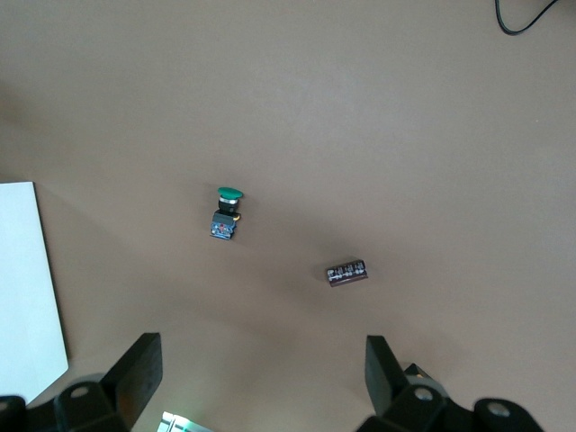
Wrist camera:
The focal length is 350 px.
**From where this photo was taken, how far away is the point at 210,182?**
Roughly 0.568 meters from the viewpoint.

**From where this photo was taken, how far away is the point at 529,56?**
Roughly 0.498 meters from the viewpoint.

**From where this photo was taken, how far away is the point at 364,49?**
Roughly 0.513 meters from the viewpoint.

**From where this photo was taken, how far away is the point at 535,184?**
Roughly 0.529 meters from the viewpoint.

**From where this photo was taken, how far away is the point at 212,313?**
Roughly 0.611 meters from the viewpoint.

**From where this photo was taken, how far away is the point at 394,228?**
Roughly 0.558 meters from the viewpoint.

